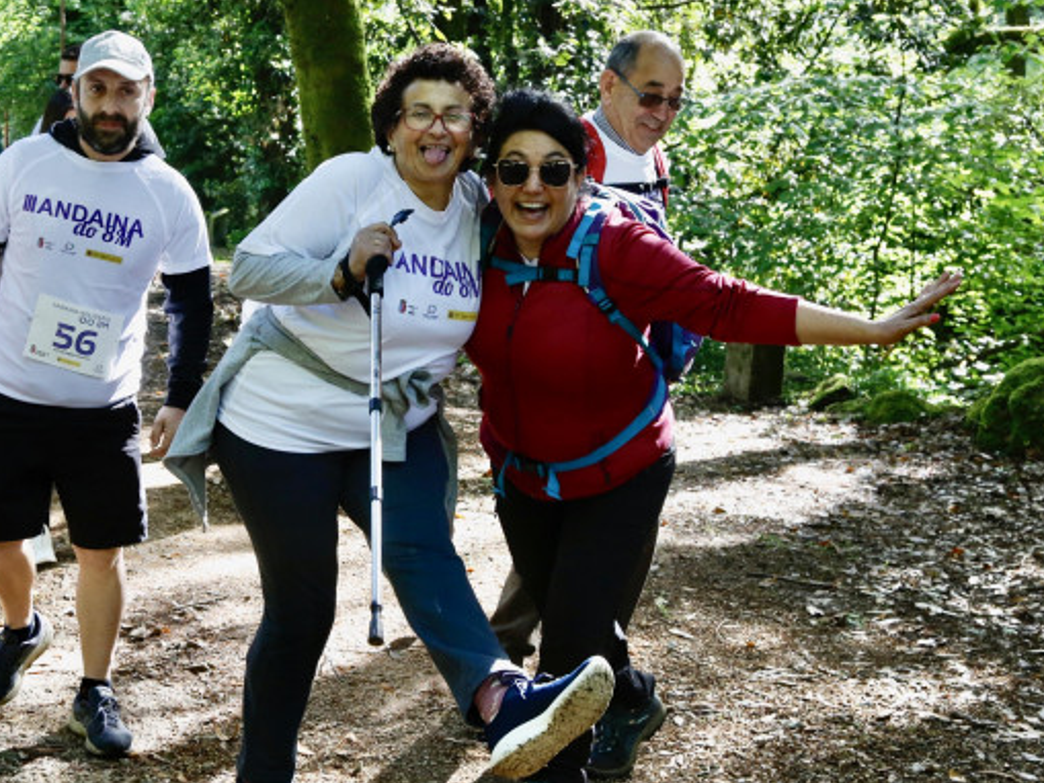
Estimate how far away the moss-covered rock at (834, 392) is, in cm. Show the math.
Opposite edges: (806, 407), (853, 388)
True span ~ 37.4 cm
Span in pixels = sqrt((853 - 806)**2 + (407 - 388)**2) = 51 px
Focal length ~ 1400 px
Distance = focal length * true span / span in pixels = 1400 * 37.4 / 51 = 1026.7 cm
